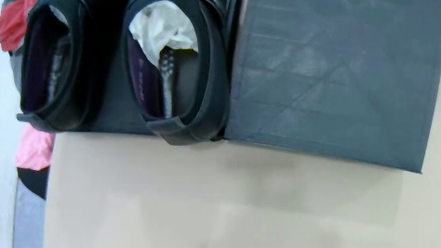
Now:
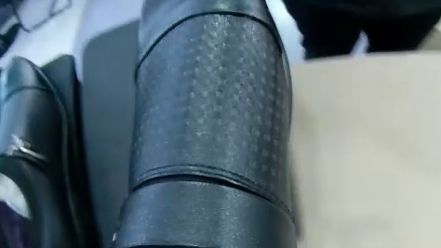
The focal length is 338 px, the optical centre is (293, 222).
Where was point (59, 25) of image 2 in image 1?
out of view
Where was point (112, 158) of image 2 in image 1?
[274, 42]
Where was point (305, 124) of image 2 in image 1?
hidden
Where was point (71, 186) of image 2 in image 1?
[226, 52]
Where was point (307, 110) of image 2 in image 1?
hidden
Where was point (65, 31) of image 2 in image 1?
out of view
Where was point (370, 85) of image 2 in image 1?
out of view
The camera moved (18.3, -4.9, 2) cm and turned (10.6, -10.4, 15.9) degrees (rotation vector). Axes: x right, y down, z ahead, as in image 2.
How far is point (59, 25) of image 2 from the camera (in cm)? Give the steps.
Same point in image 1: out of view, so can't triangulate
Depth ~ 159.7 cm
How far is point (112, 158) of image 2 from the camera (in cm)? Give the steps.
Same point in image 1: (274, 42)
Lens distortion: too large to triangulate
Depth ~ 30.8 cm
